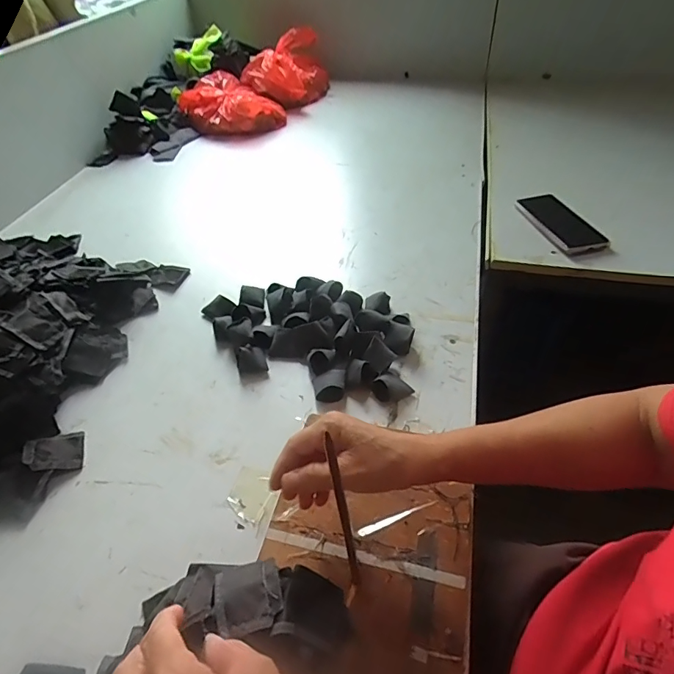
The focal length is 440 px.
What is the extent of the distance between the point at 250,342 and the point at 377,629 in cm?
33.8

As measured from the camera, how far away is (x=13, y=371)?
1.597 feet

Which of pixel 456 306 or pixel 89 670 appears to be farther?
pixel 456 306

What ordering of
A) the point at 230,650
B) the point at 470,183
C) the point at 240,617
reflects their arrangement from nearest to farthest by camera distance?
the point at 230,650, the point at 240,617, the point at 470,183

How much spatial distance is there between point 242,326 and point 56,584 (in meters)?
0.32

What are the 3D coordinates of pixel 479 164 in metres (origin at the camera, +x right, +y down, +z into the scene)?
(0.274, -0.330, 0.852)

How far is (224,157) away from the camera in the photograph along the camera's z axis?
3.365 ft

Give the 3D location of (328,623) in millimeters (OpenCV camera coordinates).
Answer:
(-7, 223, 345)

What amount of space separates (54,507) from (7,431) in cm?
10.4

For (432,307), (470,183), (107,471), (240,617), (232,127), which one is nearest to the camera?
(240,617)

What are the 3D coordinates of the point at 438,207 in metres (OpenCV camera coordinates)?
(0.189, -0.241, 0.826)

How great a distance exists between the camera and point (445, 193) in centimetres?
84.5

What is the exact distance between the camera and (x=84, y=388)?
0.55m

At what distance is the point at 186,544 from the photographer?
417mm

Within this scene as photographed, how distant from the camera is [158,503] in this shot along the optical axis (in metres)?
0.45

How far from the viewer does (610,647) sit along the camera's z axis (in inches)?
11.06

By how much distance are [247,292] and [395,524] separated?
37.9 cm

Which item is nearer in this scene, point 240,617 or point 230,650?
point 230,650

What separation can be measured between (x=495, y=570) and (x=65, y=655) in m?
0.38

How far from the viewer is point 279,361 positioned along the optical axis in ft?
1.84

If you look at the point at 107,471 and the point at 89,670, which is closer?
the point at 89,670

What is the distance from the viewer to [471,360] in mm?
548

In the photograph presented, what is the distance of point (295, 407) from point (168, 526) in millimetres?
175
